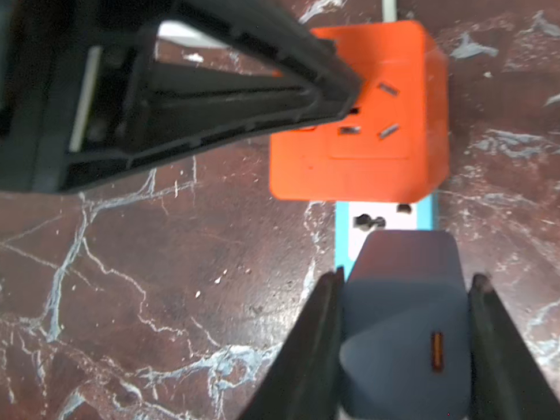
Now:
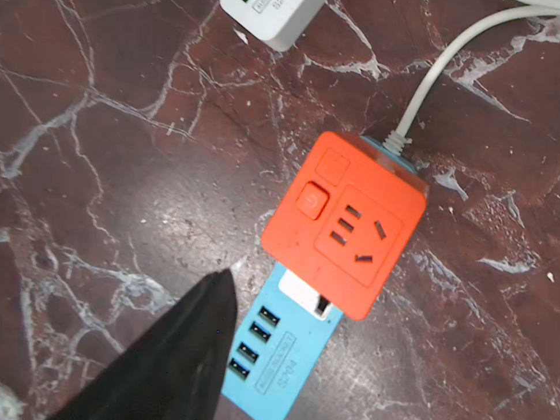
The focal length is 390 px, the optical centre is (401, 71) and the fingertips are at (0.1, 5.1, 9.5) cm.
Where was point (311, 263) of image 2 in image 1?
[335, 176]
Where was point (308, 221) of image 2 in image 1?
[308, 136]
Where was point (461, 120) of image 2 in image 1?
out of view
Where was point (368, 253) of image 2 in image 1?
[389, 123]
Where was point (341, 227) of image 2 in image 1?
[344, 117]
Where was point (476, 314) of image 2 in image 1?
out of view
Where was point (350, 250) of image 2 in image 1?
[368, 133]
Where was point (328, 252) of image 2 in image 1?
[347, 152]
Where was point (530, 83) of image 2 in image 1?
out of view
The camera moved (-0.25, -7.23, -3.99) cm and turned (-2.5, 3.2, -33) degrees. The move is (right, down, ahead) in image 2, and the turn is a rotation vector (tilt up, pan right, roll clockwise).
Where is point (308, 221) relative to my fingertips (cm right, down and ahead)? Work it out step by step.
Match in image 1: (308, 136)
Lens distortion: small
Without the rotation = (308, 136) rotated by (2.5, -3.2, 33) degrees = (270, 53)
Parallax in y = 53 − 221 = -168 px
Pixels from centre = 53 − 71 = -18 px
Depth = (focal length × move down − pixels from centre × move ahead) ÷ parallax = (390 × (-7.23) − (-18) × (-3.99)) ÷ (-168) = (-2819.7 − 71.82) ÷ (-168) = -2891.52 ÷ (-168) = 17.2 cm
Right of the camera ≈ -4.1 cm
Down from the camera ≈ 6.2 cm
Offset = (right, down, depth) − fingertips = (-4.1, 6.2, 17.2) − (0.1, 5.1, 9.5) = (-4.2, 1.1, 7.7) cm
Is that point where the fingertips would close? no
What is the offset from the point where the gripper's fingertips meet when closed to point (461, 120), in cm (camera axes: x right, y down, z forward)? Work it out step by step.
Match in image 1: out of view, so can't triangulate
Depth ≈ 27.4 cm
Right of the camera ≈ 4.3 cm
Down from the camera ≈ 3.2 cm
Offset = (right, down, depth) − fingertips = (4.3, 3.2, 27.4) − (0.1, 5.1, 9.5) = (4.2, -1.9, 17.9) cm
Is that point where the fingertips would close? no
